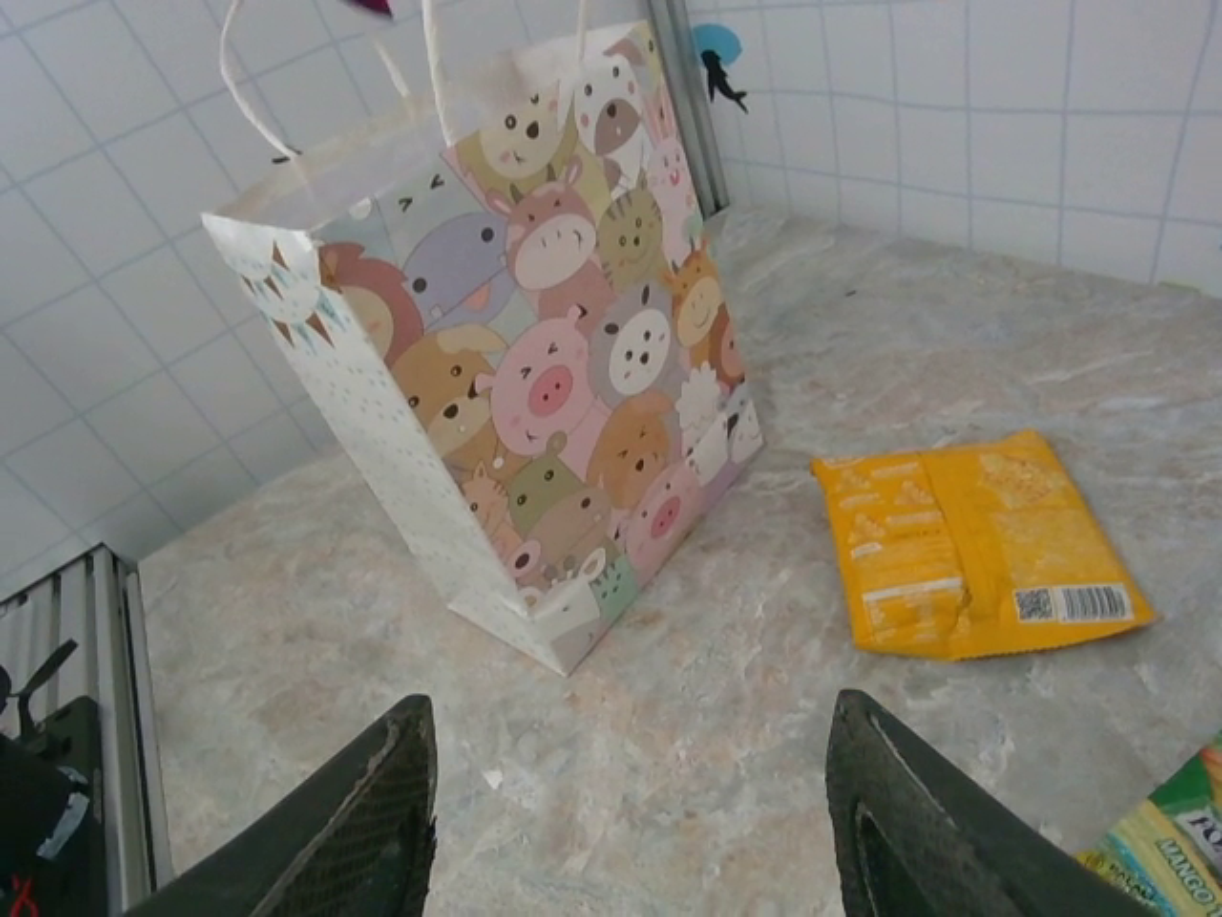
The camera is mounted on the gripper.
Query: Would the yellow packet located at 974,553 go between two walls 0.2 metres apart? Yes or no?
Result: yes
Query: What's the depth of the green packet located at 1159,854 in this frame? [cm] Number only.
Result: 24.8
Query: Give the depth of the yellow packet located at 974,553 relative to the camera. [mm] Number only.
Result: 362
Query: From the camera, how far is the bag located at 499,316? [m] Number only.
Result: 0.313
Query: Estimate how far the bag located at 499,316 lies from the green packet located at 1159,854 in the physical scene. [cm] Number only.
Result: 30.8
